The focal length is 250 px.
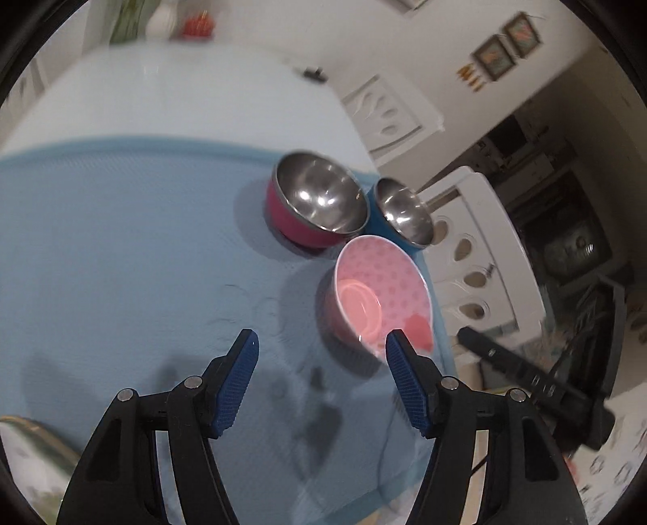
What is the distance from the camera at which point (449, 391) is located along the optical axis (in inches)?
2.81

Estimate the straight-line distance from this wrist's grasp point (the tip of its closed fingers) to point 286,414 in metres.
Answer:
0.121

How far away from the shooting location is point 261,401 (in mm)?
191

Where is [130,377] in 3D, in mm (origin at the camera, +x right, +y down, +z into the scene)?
(-153, 88, 141)

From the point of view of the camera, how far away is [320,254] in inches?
11.38

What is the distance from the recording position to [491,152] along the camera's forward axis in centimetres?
291.8

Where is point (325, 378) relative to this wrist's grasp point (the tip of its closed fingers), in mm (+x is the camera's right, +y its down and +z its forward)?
(5, 73, 98)

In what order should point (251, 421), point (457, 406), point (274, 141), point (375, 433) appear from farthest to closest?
point (274, 141), point (375, 433), point (251, 421), point (457, 406)

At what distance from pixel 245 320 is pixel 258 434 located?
106mm

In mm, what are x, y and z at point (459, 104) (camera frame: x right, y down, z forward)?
(682, -812, 875)

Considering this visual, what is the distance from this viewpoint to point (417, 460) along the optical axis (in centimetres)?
23.0

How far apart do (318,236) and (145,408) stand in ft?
0.675

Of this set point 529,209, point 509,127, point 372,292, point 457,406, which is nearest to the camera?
point 457,406

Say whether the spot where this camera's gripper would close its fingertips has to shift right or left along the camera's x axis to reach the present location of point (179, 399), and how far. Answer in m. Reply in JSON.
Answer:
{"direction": "left", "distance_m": 0.048}

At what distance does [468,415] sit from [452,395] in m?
0.011

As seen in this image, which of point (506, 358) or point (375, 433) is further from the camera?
point (375, 433)

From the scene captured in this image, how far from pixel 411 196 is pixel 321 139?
20.6cm

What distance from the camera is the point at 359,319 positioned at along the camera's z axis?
10.98 inches

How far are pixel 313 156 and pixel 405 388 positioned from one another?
0.845 feet

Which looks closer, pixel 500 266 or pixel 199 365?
pixel 199 365

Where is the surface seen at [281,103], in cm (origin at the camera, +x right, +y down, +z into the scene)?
(-8.0, -34.1, 42.3)

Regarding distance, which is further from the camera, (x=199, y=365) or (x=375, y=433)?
(x=375, y=433)

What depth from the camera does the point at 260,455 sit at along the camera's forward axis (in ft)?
0.543

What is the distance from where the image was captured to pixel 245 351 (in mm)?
103

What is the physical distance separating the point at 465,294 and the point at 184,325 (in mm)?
451

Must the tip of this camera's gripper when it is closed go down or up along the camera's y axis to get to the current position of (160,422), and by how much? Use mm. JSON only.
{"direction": "down", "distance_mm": 18}

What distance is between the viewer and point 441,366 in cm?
31.1
